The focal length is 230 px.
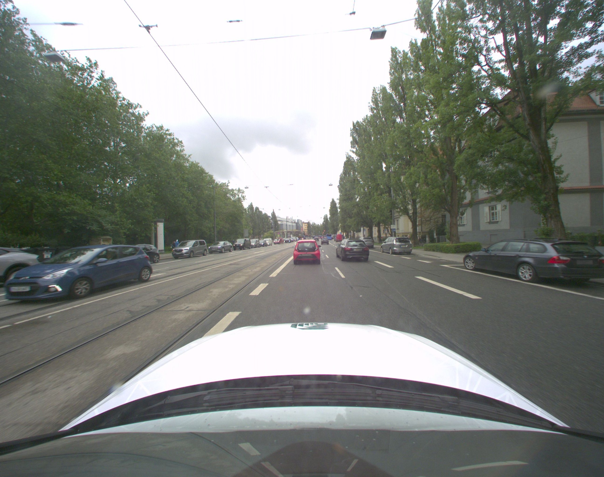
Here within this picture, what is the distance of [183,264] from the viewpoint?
49.7 ft

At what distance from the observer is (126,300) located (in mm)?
5758

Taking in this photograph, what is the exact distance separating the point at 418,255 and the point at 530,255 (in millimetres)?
12003

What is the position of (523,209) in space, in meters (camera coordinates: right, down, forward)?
(20.14, -2.55, 20.90)

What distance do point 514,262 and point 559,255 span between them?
4.28 ft

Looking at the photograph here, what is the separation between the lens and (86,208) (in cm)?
1928

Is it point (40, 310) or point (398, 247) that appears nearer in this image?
point (40, 310)

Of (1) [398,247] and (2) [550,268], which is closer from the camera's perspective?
(2) [550,268]

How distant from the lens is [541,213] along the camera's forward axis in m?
12.1

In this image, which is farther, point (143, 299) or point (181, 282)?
point (181, 282)

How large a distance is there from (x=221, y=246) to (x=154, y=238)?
323 inches

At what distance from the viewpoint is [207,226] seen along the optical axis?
40779 millimetres

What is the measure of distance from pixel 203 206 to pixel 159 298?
36610 millimetres

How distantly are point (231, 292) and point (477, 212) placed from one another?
3092 cm

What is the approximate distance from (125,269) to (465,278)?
12.1 metres

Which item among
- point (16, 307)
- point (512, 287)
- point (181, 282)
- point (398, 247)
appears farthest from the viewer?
point (398, 247)

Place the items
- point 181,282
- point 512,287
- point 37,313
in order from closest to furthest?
point 37,313 → point 512,287 → point 181,282

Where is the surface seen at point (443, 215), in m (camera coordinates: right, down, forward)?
(26.17, -4.05, 43.20)

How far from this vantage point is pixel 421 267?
11.6m

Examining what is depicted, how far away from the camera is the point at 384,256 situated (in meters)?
18.3

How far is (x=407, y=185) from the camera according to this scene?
23345mm

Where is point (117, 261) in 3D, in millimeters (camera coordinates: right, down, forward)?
(-6415, 803, 7673)

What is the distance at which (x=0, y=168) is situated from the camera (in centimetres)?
1614
